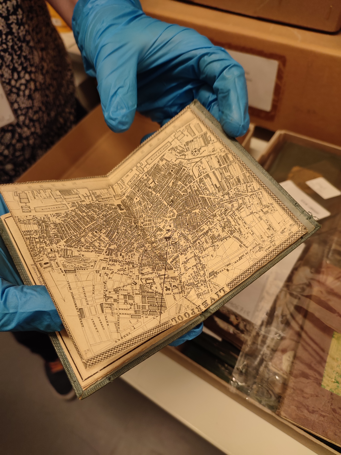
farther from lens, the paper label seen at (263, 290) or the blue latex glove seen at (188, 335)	paper label
